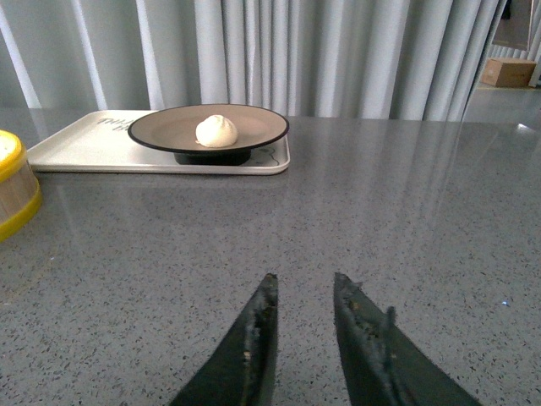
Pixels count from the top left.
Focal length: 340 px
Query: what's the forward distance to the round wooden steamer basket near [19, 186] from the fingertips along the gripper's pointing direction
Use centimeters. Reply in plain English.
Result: Depth-wise, along the approach, the round wooden steamer basket near [19, 186] lies in front of the fingers by 23.4cm.
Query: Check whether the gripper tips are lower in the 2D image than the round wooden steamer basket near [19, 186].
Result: Yes.
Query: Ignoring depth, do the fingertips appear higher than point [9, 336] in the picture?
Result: Yes.
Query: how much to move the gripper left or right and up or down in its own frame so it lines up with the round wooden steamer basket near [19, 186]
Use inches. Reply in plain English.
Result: The in-plane displacement from the gripper axis to the round wooden steamer basket near [19, 186] amounts to 10.6in to the left and 3.4in down.
